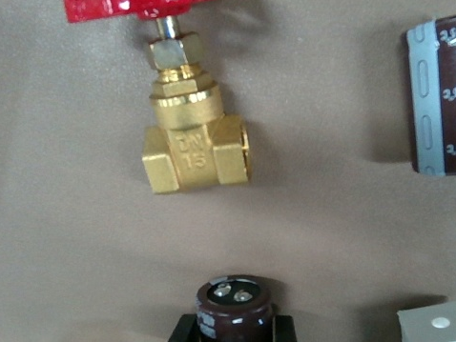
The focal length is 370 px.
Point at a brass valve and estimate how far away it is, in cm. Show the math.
Pixel: (196, 148)
Endpoints: (177, 22), (200, 186)
Size in pixels = sqrt((200 - 177)^2 + (186 - 22)^2) = 166 px
True size ≈ 5.2 cm
Distance from the camera = focal length * true size / size in pixels = 370 * 5.2 / 166 = 11.6 cm
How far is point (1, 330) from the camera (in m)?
0.176
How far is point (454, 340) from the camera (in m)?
0.132
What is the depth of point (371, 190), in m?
0.145
